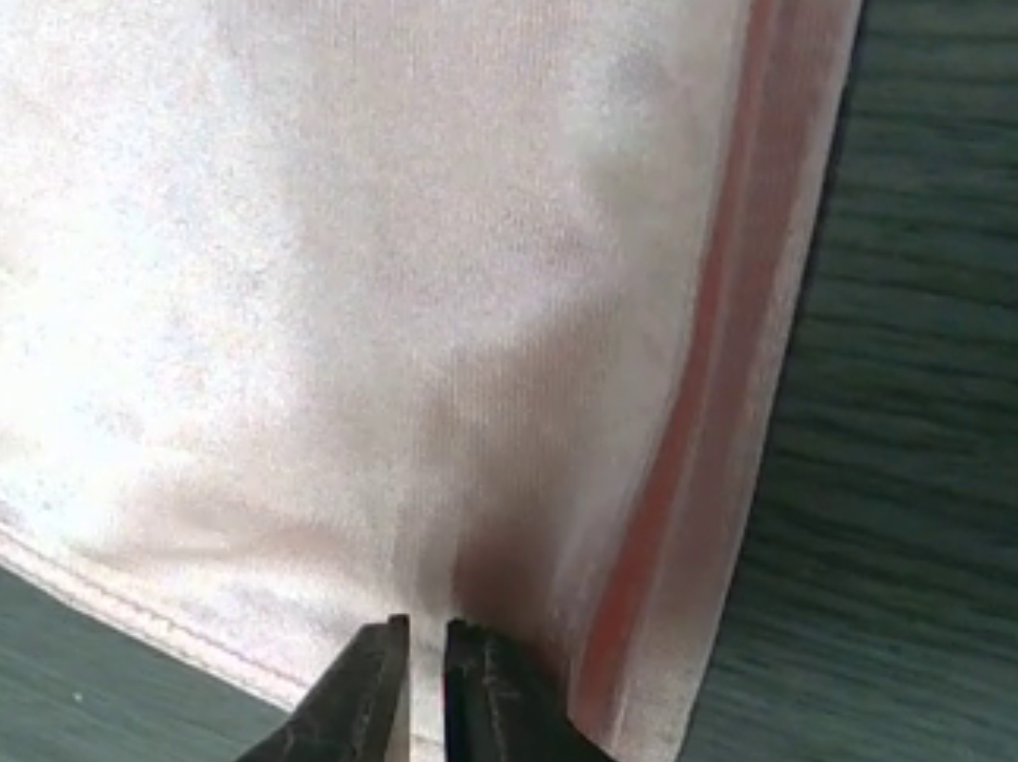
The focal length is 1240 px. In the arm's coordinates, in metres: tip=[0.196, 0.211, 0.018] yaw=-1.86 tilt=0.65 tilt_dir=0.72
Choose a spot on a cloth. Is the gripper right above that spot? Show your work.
Cloth: pixel (247, 184)
Spot straight below the gripper: (433, 656)
Offset right in the image ≈ -0.024 m
Offset up in the image ≈ 0.055 m
Image right, in the arm's axes = (cos(yaw), sin(yaw)) = (cos(-1.86), sin(-1.86)) = (-0.285, -0.958)
Image up, in the arm's axes = (-sin(yaw), cos(yaw)) = (0.958, -0.285)
Move = offset right × image right + offset up × image up = -0.024 × (-0.285, -0.958) + 0.055 × (0.958, -0.285) = (0.060, 0.007) m
New position = tip + move = (0.196, 0.211) + (0.060, 0.007) = (0.256, 0.218) m
Length of the move = √(0.060² + 0.007²) = 0.060 m
Lined up (within 0.02 m)? 0.060 ≥ 0.02, so no
